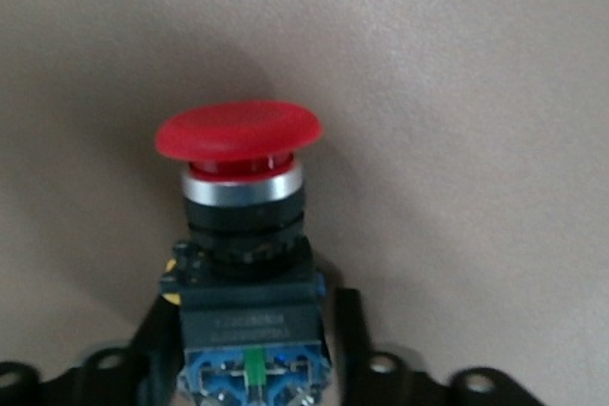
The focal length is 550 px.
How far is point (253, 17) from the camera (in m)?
0.144
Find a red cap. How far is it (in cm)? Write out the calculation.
Pixel: (241, 140)
Edge pixels: (155, 140), (316, 140)
Apparent size = 316 - 155 = 161 px
Real size ≈ 3.7 cm
Depth = focal length × real size / apparent size = 550 × 3.7 / 161 = 12.6 cm
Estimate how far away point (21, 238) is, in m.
0.150
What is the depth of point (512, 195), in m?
0.157
